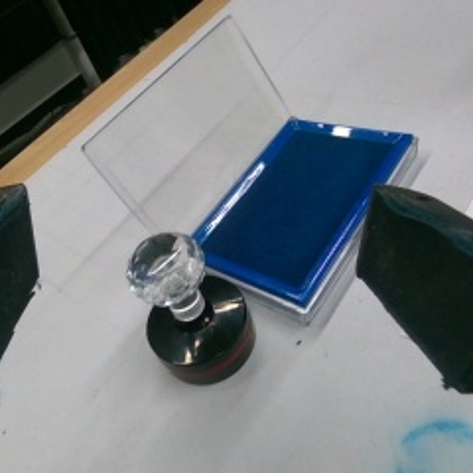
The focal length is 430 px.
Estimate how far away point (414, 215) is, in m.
0.09
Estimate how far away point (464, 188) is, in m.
0.23
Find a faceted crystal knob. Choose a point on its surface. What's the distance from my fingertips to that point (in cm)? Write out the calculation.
Where the fingertips would meet: at (194, 218), depth ≈ 10.8 cm
Faceted crystal knob: at (164, 270), depth ≈ 17.5 cm
Forward = object depth - fingertip depth = 17.5 - 10.8 = 6.7 cm
Right of the fingertips ≈ -0.9 cm
Down from the fingertips ≈ 1.8 cm
Total distance = √(forward² + right² + down²) = √(6.7² + (-0.9)² + 1.8²) = 7.0 cm
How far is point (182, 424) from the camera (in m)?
0.20
